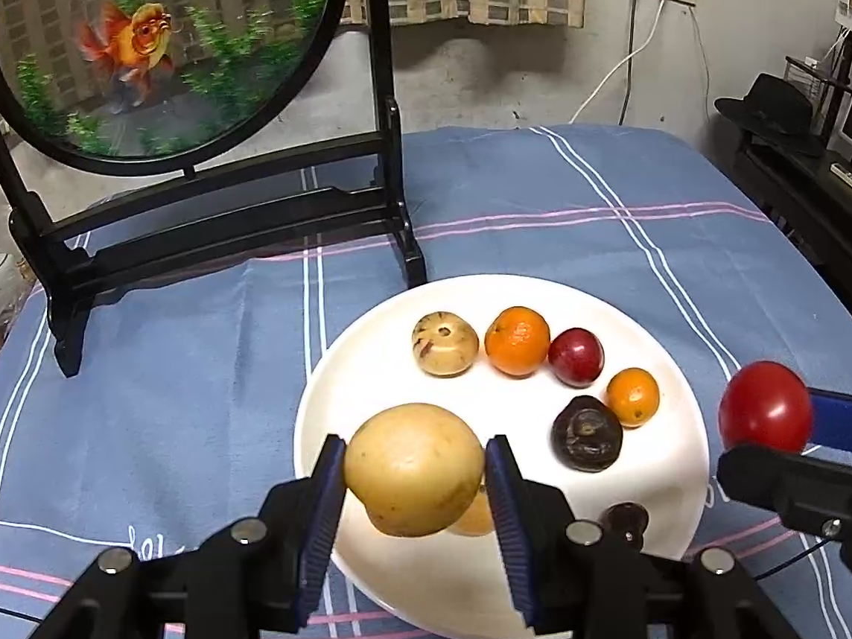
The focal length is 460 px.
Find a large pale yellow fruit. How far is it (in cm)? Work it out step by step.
Position in the image: (412, 469)
Opposite edges: (363, 505), (474, 431)
Size in the image = √((474 − 363)² + (505 − 431)²) = 133 px
Real size ≈ 3.3 cm
Distance = focal length × real size ÷ size in the image = 460 × 3.3 ÷ 133 = 11.4 cm
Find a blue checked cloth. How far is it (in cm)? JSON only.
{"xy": [154, 393], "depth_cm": 31.6}
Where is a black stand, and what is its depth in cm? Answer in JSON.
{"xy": [388, 154], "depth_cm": 36.1}
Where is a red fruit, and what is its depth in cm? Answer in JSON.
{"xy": [766, 406], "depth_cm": 9.3}
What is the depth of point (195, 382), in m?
0.321
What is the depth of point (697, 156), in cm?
53.1
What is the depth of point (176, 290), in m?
0.392
